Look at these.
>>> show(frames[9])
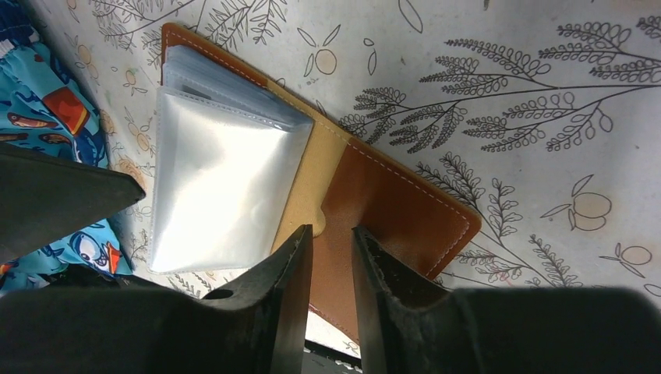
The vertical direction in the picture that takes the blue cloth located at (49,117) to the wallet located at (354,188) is down.
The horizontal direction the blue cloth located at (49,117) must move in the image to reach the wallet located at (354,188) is right.
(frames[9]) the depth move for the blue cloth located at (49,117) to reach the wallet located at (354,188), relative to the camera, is closer
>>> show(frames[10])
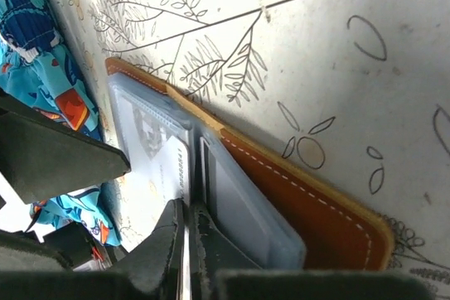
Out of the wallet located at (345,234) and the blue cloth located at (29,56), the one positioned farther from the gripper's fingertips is the blue cloth.
